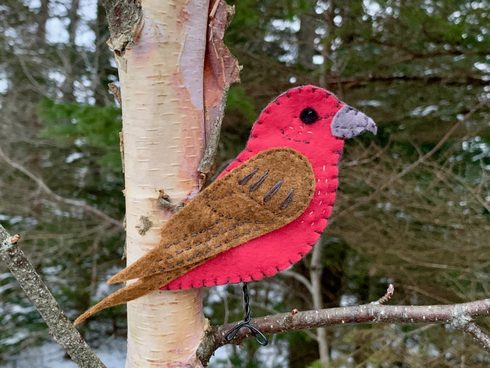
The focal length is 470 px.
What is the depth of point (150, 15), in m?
0.15
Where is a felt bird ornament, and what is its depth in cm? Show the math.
Position in the image: (253, 202)
Edges: (76, 322), (354, 109)
Size in the image = √((354 - 76)² + (322 - 109)²) = 350 px
Physical size ≈ 12.3 cm
Distance from the camera = focal length × physical size / size in the image = 470 × 12.3 / 350 = 16.5 cm
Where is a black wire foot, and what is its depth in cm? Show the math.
Position in the image: (246, 322)
Edges: (242, 284), (256, 341)
Size in the image = √((256 - 242)² + (341 - 284)²) = 59 px
Physical size ≈ 2.2 cm
Distance from the camera = focal length × physical size / size in the image = 470 × 2.2 / 59 = 17.5 cm
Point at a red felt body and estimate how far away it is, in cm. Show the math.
Position in the image: (318, 209)
Edges: (238, 281), (328, 92)
Size in the image = √((328 - 238)² + (281 - 92)²) = 209 px
Physical size ≈ 7.6 cm
Distance from the camera = focal length × physical size / size in the image = 470 × 7.6 / 209 = 17.1 cm
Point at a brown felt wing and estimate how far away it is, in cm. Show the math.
Position in the image: (230, 213)
Edges: (107, 282), (310, 165)
Size in the image = √((310 - 107)² + (282 - 165)²) = 234 px
Physical size ≈ 8.0 cm
Distance from the camera = focal length × physical size / size in the image = 470 × 8.0 / 234 = 16.1 cm
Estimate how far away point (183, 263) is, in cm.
15.7
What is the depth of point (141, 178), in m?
0.16
